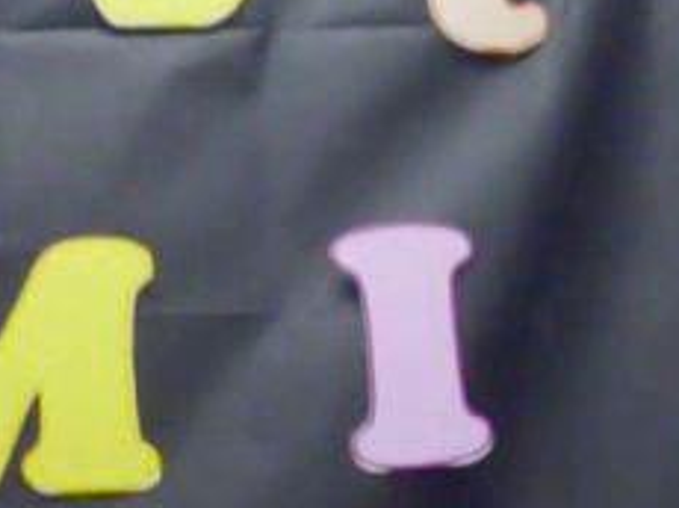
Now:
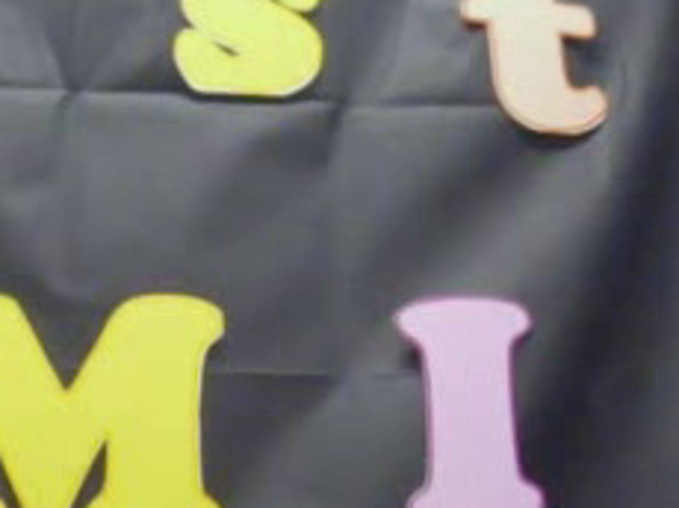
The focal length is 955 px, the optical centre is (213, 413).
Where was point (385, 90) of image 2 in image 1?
[313, 13]
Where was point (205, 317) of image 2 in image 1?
[133, 259]
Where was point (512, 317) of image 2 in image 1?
[453, 245]
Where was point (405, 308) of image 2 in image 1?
[342, 239]
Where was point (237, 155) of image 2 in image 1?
[161, 88]
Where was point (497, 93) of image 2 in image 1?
[431, 12]
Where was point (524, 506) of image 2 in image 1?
[471, 439]
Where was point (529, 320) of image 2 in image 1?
[471, 247]
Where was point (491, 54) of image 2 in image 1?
out of view
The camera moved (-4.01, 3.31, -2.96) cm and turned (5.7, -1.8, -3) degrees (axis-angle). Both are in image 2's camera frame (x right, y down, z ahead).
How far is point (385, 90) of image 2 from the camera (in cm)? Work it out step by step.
Match in image 1: (313, 13)
Lens distortion: too large to triangulate
Depth ≈ 119.6 cm
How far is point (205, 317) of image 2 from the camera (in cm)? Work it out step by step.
Match in image 1: (133, 259)
Lens distortion: too large to triangulate
Depth ≈ 111.2 cm
